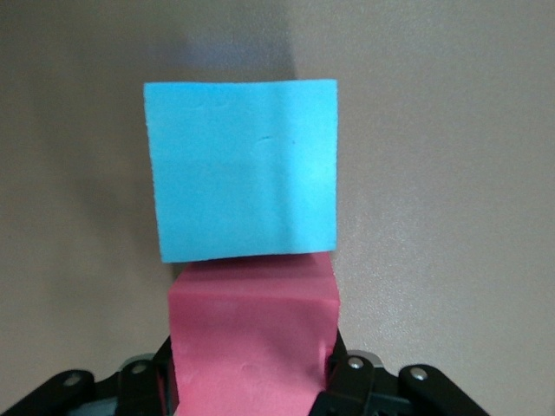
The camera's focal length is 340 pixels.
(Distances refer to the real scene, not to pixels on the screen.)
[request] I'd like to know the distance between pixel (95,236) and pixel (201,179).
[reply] approx 4.2 in
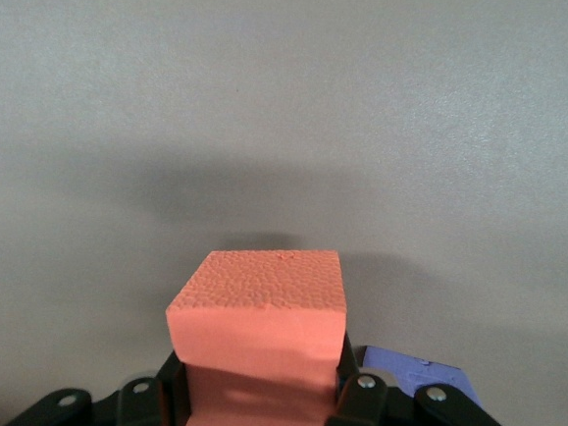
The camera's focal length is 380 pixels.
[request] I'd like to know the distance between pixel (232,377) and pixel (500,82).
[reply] approx 7.6 in
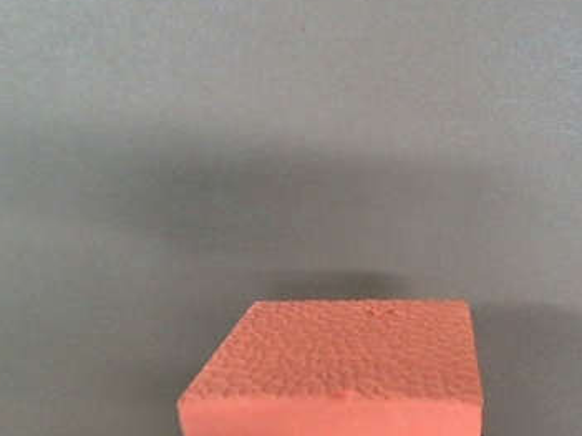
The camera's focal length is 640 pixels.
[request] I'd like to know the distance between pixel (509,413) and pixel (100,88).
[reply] approx 7.5 in
